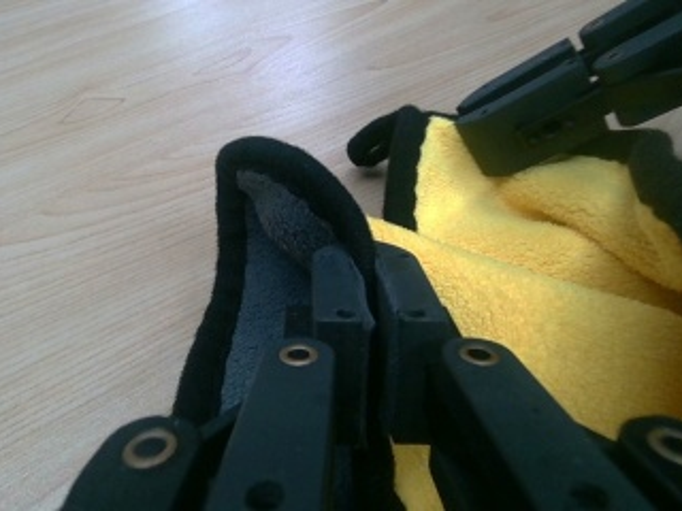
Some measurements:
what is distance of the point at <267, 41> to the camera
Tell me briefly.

Around 25.5 cm.

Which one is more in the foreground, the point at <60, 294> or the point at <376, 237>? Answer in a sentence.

The point at <376, 237> sits closer.

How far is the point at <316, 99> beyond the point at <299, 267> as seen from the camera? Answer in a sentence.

The point at <316, 99> sits 10.0 cm further back.

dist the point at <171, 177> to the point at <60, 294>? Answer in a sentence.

I get 6.5 cm.

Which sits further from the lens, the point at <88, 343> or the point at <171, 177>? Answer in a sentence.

The point at <171, 177> is deeper.

